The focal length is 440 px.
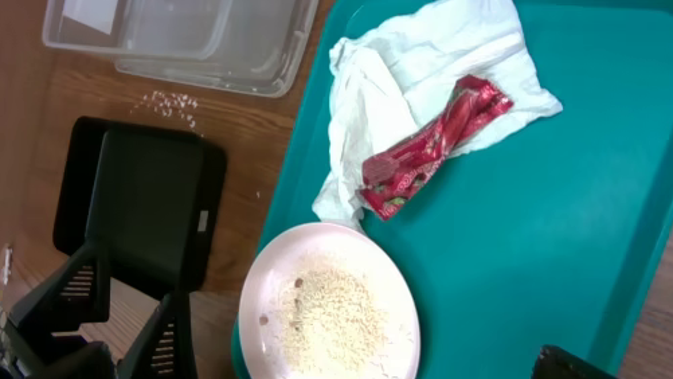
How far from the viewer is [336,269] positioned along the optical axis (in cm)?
39.0

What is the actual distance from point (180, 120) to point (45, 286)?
28.6 cm

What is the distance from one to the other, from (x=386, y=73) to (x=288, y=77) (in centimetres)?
12.1

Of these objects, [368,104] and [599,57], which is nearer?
[599,57]

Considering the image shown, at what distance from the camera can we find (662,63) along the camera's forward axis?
0.293 m

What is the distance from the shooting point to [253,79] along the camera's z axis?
0.467 m

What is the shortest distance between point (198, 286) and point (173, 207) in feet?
0.351

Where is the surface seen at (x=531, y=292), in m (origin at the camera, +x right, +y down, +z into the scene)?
(0.140, 0.074, 0.315)

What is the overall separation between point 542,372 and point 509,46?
286mm

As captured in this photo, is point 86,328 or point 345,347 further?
point 86,328

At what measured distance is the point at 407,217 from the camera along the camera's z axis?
14.53 inches

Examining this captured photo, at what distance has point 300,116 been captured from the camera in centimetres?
42.1

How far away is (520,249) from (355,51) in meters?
0.218

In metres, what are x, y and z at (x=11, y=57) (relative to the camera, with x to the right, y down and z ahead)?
(-0.507, -0.206, 0.664)

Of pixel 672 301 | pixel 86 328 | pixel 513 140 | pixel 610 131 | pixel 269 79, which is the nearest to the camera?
pixel 672 301

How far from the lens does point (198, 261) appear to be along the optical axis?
1.536 ft

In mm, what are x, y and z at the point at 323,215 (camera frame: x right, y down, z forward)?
(-12, 24, 388)

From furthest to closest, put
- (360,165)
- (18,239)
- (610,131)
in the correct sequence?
(18,239) → (360,165) → (610,131)

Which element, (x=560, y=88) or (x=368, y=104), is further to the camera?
(x=368, y=104)

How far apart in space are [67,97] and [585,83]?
704 mm

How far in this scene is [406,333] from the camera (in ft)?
1.157

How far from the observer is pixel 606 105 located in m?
0.307

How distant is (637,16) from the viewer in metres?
0.304
